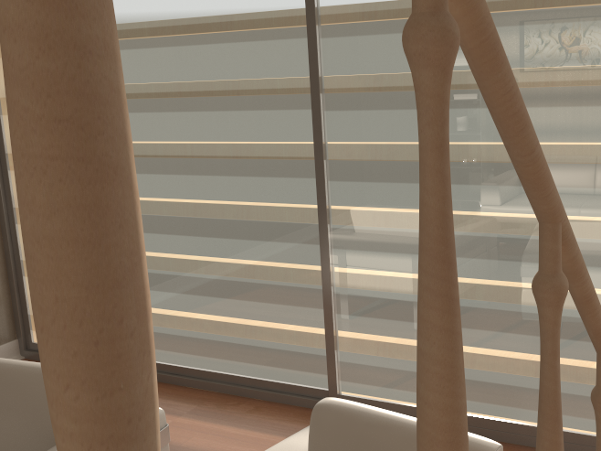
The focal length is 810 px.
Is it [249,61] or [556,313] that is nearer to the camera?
[556,313]

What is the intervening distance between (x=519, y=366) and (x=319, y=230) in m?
1.10

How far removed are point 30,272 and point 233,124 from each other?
3660mm

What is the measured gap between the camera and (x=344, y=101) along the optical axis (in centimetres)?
361

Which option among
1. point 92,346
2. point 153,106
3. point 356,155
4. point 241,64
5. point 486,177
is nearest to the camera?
point 92,346

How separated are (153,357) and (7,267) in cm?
493

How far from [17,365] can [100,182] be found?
264 centimetres

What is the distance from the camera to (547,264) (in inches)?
43.5

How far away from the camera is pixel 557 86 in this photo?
3109 mm

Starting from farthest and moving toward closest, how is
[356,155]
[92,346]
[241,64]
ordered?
[241,64] > [356,155] > [92,346]

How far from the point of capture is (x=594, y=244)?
315cm

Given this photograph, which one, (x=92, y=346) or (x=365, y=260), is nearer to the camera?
(x=92, y=346)

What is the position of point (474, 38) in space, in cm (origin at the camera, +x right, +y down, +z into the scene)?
(17, -18, 79)

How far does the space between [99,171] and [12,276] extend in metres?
4.95

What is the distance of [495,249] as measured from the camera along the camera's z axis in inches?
133

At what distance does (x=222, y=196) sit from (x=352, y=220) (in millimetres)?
749

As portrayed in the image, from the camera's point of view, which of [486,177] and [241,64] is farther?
[241,64]

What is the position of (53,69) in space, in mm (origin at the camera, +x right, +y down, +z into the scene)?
(-100, -64, 341)

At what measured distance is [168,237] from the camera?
434cm

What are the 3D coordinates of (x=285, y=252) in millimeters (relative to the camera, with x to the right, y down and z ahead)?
(-72, 130, 3972)

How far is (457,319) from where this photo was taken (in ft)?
2.46

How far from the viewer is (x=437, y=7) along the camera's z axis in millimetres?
693

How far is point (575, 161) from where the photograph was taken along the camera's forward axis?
3.13m
